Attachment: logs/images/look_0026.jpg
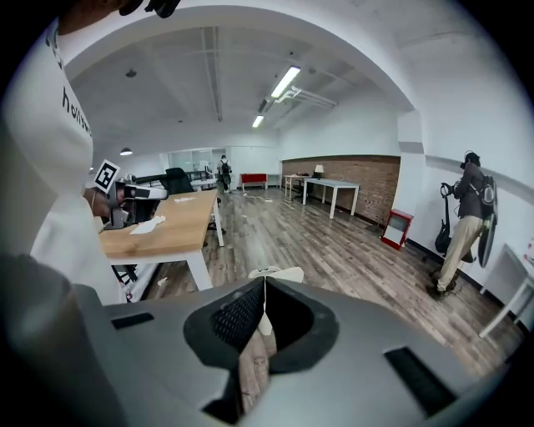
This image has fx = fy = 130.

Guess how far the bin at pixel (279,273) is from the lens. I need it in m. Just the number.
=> 0.44
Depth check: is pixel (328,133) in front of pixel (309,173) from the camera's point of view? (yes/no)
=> Yes.
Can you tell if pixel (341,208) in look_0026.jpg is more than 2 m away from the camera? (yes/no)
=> Yes.
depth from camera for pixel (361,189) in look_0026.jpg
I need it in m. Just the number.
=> 2.47
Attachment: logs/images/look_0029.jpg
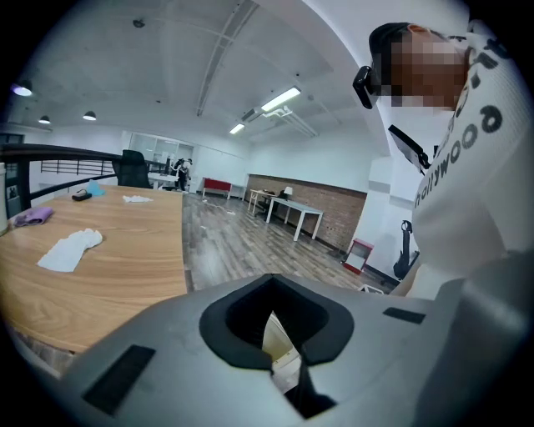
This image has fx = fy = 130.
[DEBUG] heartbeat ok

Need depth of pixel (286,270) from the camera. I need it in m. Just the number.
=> 1.60
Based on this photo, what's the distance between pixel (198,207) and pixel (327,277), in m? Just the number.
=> 3.45
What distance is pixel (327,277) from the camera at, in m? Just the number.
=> 1.63
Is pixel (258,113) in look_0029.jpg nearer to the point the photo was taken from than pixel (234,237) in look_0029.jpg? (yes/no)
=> No.
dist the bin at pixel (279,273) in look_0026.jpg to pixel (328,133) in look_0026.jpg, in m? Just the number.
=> 3.97
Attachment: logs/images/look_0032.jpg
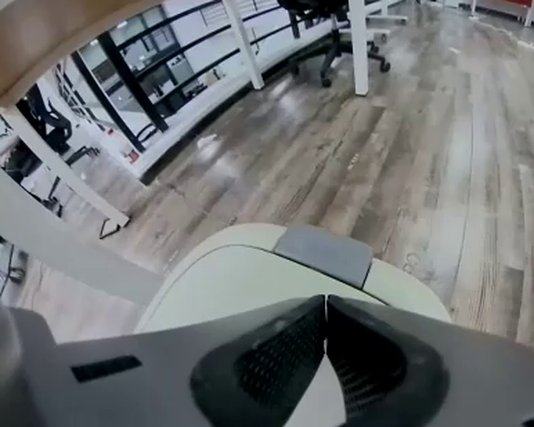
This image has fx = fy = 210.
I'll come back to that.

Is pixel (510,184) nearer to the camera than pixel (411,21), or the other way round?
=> pixel (510,184)
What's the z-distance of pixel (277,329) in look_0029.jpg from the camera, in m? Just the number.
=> 0.49
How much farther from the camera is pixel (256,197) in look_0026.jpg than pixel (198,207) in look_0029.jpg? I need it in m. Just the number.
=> 1.21
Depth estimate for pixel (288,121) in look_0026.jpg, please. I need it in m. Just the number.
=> 4.72
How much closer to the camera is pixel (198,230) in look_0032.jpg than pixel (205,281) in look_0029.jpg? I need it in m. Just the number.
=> 0.28
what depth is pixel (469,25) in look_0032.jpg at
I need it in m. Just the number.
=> 1.19
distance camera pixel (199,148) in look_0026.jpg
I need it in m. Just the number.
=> 5.04
